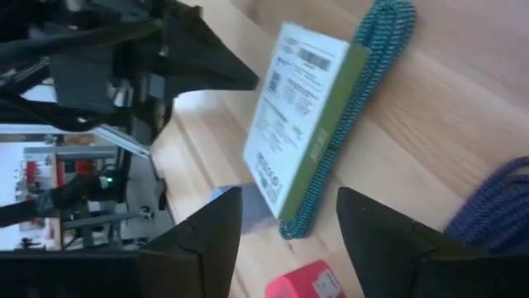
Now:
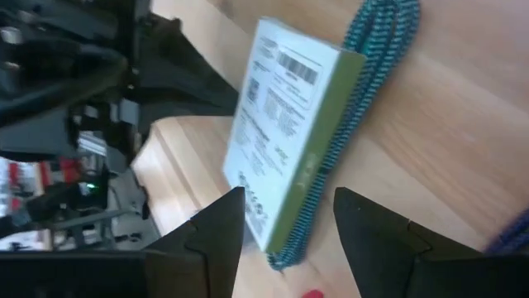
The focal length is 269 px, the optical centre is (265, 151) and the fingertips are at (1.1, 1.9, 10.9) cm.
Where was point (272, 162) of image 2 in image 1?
[289, 138]
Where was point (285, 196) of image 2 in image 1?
[298, 168]
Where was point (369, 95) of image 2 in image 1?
[372, 83]
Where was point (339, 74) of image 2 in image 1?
[347, 62]
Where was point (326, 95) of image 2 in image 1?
[337, 80]
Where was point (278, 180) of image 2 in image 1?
[294, 153]
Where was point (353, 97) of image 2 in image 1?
[359, 83]
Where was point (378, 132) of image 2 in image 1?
[380, 116]
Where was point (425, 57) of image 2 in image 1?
[420, 53]
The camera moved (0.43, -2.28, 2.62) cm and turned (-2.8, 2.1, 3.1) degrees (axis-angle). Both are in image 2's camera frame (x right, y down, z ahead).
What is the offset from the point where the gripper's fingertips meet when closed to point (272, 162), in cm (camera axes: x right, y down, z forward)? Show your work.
Same point in image 1: (289, 138)
Lens distortion: small
Corrected for the turn = (289, 138) rotated by (2.8, -2.1, -3.1) degrees = (278, 124)
Shift in y = 124 - 162 = -38 px
Pixels from centre = 124 - 151 = -27 px
Depth = (focal length * move down - pixels from centre * move ahead) / shift = (269 * (-2.28) - (-27) * 2.62) / (-38) = (-613.32 - (-70.74)) / (-38) = -542.58 / (-38) = 14.3 cm
Right of the camera = (x - centre x) * depth / focal length = (272 - 265) * 14.3 / 269 = 0.4 cm
Down from the camera = (y - centre y) * depth / focal length = (162 - 151) * 14.3 / 269 = 0.6 cm
From the fingertips = (right, down, depth) - fingertips = (0.4, 0.6, 14.3) - (1.1, 1.9, 10.9) = (-0.7, -1.3, 3.4) cm
Would the fingertips close on that exact spot? no
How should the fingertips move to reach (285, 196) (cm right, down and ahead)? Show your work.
Same point in image 1: (298, 168)
Lens distortion: small
Corrected for the turn = (298, 168) rotated by (2.8, -2.1, -3.1) degrees = (288, 153)
Shift in y = 153 - 196 = -43 px
Pixels from centre = 153 - 151 = 2 px
Depth = (focal length * move down - pixels from centre * move ahead) / shift = (269 * (-2.28) - 2 * 2.62) / (-43) = (-613.32 - 5.24) / (-43) = -618.56 / (-43) = 14.4 cm
Right of the camera = (x - centre x) * depth / focal length = (285 - 265) * 14.4 / 269 = 1.1 cm
Down from the camera = (y - centre y) * depth / focal length = (196 - 151) * 14.4 / 269 = 2.4 cm
From the fingertips = (right, down, depth) - fingertips = (1.1, 2.4, 14.4) - (1.1, 1.9, 10.9) = (0.0, 0.5, 3.5) cm
Would the fingertips close on that exact spot? no
